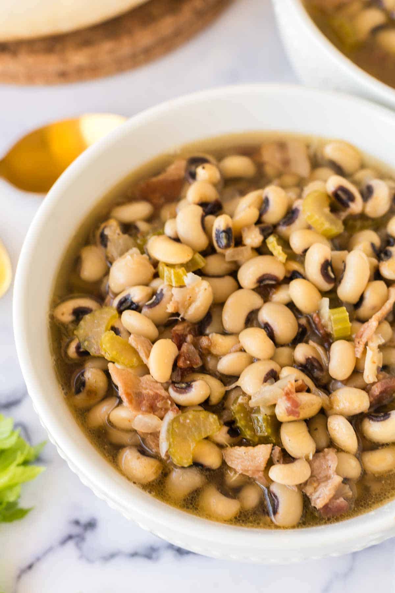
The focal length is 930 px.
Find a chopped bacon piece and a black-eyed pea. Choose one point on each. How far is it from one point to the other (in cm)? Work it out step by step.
Chopped bacon piece: pixel (141, 392), depth ≈ 22.5 cm
Black-eyed pea: pixel (354, 277), depth ≈ 23.3 cm
Offset in the image plane ≈ 6.0 cm
Depth offset = 23.3 - 22.5 = 0.8 cm
Distance = sqrt(offset in the image plane^2 + depth offset^2) = sqrt(6.0^2 + 0.8^2) = 6.1 cm
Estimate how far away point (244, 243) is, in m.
0.245
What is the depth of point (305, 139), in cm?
26.7
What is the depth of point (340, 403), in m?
0.225
